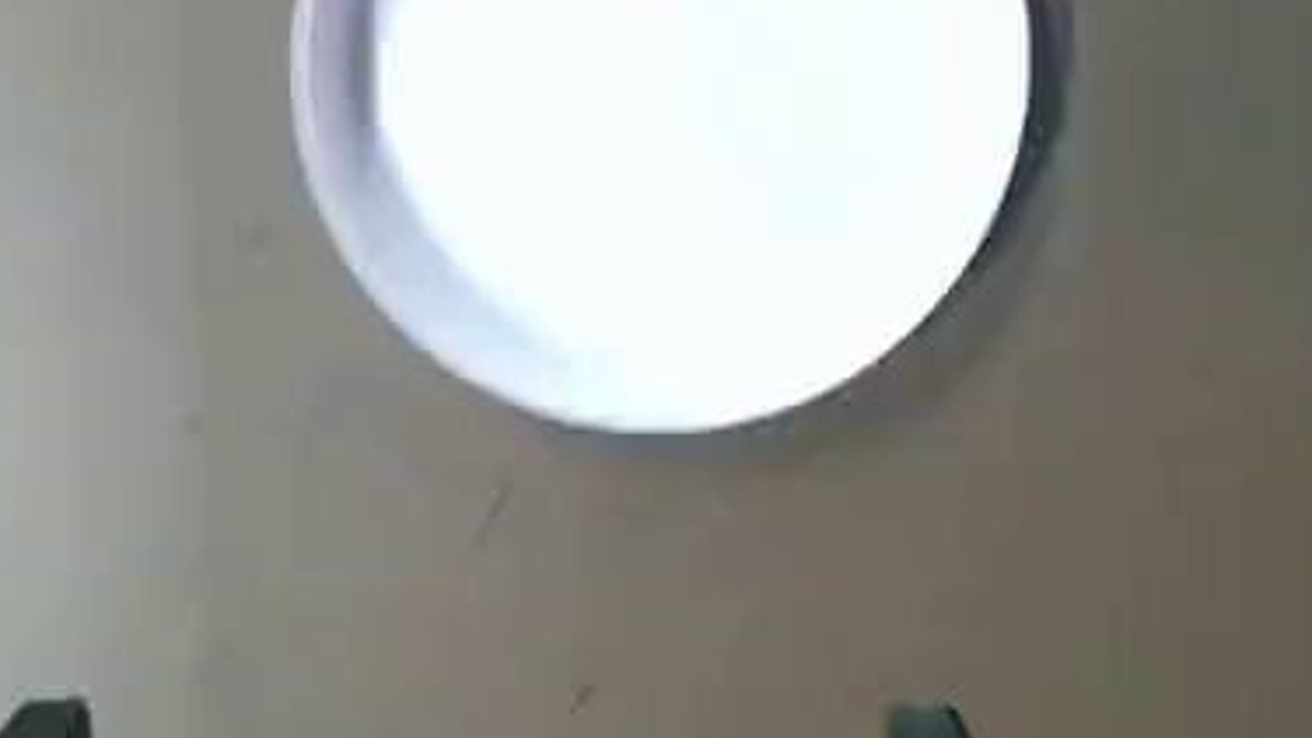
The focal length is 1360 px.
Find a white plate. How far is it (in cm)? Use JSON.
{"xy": [659, 36], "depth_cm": 35.7}
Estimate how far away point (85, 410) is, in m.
0.375
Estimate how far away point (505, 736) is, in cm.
38.2
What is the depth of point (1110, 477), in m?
0.368
